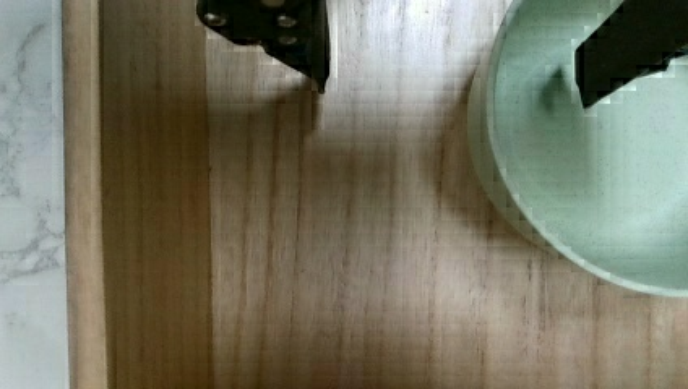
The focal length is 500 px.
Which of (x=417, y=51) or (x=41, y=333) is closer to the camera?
(x=417, y=51)

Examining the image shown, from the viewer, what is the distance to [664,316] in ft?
0.64

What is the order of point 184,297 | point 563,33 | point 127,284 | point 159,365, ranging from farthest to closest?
point 563,33 → point 184,297 → point 159,365 → point 127,284

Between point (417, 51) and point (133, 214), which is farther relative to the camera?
point (417, 51)

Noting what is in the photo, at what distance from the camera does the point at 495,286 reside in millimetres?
198

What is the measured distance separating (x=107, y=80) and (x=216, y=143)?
3.20 inches

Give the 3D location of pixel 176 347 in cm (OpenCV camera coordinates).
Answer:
(-5.5, 5.0, 15.9)

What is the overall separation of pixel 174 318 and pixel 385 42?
128mm

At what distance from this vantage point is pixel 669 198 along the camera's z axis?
0.19 metres

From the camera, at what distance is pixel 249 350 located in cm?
19.8

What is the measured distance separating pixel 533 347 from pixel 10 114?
25.1cm

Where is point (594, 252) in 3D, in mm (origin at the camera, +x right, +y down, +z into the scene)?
(91, 24, 189)

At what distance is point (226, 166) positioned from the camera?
7.80 inches

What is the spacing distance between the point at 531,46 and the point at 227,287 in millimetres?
151

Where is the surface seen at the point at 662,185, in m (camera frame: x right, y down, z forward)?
(0.121, -0.001, 0.195)

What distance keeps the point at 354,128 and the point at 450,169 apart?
1.63 inches

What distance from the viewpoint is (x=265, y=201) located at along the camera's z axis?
0.20 metres

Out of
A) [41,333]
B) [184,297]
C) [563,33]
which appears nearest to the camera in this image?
[184,297]

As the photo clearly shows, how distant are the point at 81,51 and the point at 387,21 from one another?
0.396 ft

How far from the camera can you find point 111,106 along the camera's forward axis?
0.12 meters

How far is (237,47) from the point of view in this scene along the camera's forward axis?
0.651ft

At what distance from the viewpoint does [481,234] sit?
19.9 cm
